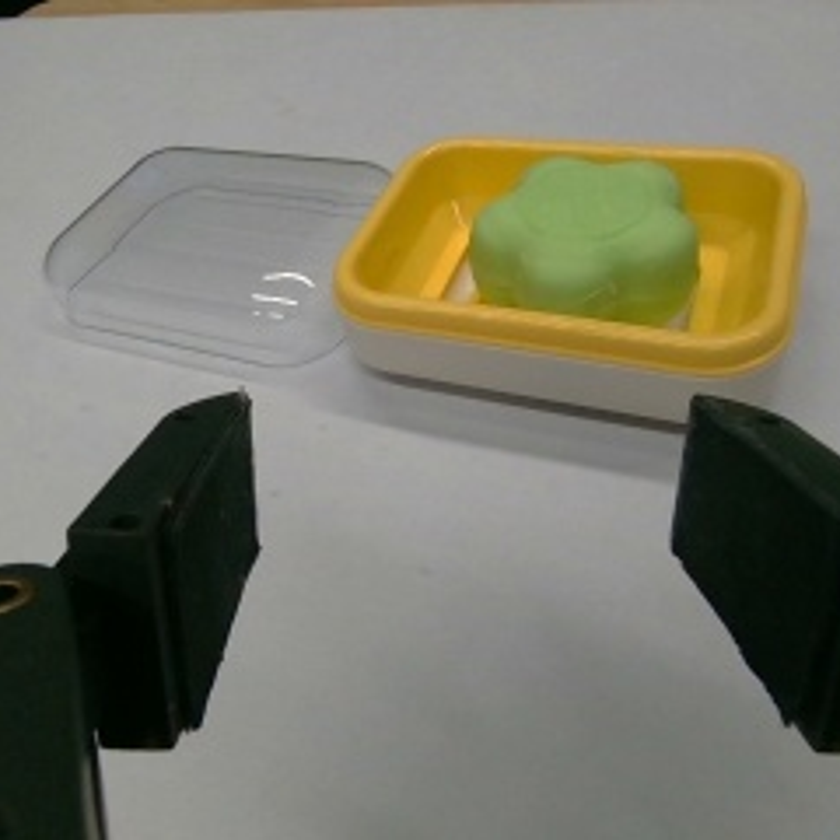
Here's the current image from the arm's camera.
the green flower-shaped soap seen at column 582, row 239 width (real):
6.3 cm.
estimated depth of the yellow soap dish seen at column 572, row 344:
20.0 cm.
